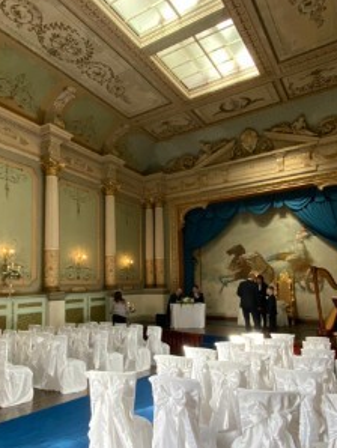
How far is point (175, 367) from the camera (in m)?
3.168
